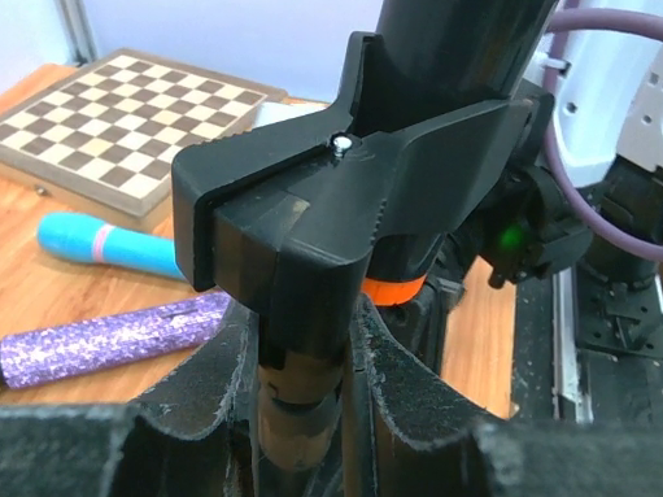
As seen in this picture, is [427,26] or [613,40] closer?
[427,26]

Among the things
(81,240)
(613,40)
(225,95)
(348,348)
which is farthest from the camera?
(225,95)

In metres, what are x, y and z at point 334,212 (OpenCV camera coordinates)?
(0.000, -0.006, 0.095)

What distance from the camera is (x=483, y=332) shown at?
0.485 metres

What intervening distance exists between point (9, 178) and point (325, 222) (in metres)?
0.649

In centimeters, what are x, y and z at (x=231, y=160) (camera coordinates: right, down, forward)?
(-1.8, -1.6, 9.9)

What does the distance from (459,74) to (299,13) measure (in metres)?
0.706

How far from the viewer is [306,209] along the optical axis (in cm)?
9.6

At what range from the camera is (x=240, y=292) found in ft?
0.330

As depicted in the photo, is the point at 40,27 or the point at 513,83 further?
the point at 40,27

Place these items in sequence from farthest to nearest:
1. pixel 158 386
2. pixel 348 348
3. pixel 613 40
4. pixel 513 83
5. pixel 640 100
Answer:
1. pixel 640 100
2. pixel 613 40
3. pixel 513 83
4. pixel 348 348
5. pixel 158 386

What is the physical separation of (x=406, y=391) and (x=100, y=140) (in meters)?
0.640

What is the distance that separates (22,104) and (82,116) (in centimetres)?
9.2

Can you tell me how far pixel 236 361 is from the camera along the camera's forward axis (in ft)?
0.311

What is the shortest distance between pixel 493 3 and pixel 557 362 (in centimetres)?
41.9

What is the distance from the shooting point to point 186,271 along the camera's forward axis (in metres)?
0.104

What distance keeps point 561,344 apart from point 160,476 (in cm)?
49.3

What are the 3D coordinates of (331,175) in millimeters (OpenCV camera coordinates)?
(0, -13, 103)

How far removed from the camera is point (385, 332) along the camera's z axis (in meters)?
0.113

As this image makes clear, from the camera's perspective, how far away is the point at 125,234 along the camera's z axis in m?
0.510

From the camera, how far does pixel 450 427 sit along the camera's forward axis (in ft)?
0.225

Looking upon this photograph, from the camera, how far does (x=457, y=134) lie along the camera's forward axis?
0.120m

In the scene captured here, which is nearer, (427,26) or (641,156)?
(427,26)
